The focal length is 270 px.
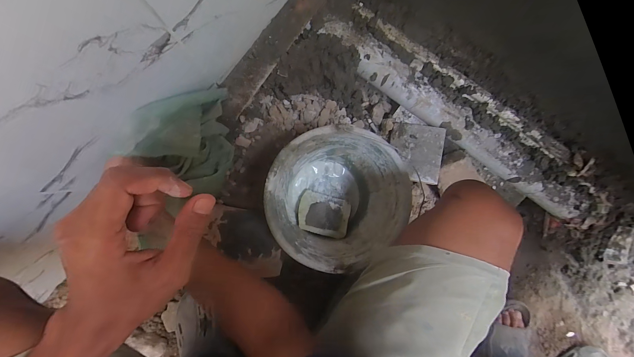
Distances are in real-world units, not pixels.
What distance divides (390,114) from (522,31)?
0.288 meters

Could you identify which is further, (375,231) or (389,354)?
(375,231)

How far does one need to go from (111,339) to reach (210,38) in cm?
39.8

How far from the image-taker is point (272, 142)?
0.585 meters

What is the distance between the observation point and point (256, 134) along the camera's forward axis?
1.906 feet

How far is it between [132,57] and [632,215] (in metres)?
1.118

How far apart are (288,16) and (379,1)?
203 mm

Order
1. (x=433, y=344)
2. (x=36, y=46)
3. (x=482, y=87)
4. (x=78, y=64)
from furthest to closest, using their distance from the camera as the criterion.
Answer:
1. (x=482, y=87)
2. (x=433, y=344)
3. (x=78, y=64)
4. (x=36, y=46)

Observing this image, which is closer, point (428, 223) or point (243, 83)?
point (428, 223)

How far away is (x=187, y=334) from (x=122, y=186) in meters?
0.503

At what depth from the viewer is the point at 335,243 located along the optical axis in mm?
552

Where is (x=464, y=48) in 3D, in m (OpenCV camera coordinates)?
(0.322, -0.284, 0.590)

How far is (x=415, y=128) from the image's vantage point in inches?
25.94

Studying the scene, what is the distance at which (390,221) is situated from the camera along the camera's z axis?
518 millimetres

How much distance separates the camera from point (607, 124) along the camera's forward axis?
54.4 centimetres

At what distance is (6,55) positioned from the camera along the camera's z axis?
20.8 cm

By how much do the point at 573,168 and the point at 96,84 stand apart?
0.918 metres

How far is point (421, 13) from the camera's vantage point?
58.4 centimetres

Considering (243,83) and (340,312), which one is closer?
(340,312)

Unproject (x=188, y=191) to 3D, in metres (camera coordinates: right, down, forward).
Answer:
(-0.094, 0.010, 0.199)

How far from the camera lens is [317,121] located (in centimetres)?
62.0

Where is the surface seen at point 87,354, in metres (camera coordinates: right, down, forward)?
(-0.168, 0.129, 0.198)

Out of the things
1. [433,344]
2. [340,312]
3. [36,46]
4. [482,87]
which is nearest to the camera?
[36,46]
